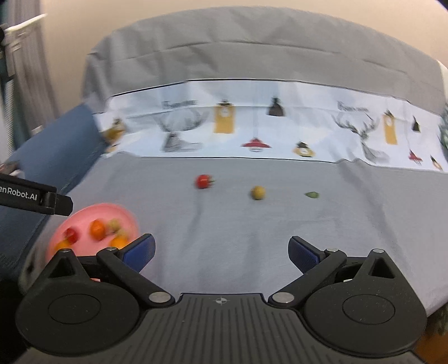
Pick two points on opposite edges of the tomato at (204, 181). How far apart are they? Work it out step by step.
True size ≈ 4.1 cm
Opposite edges: (194, 181), (213, 181)
Apparent size = 213 − 194 = 19 px
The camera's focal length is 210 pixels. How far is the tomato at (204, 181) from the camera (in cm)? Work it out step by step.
Depth = focal length × true size / apparent size = 210 × 4.1 / 19 = 45.3 cm
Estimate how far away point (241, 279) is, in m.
0.289
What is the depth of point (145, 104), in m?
0.644
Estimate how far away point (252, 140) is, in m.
0.606
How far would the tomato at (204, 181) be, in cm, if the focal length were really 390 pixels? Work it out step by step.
Depth = focal length × true size / apparent size = 390 × 4.1 / 19 = 84.2 cm
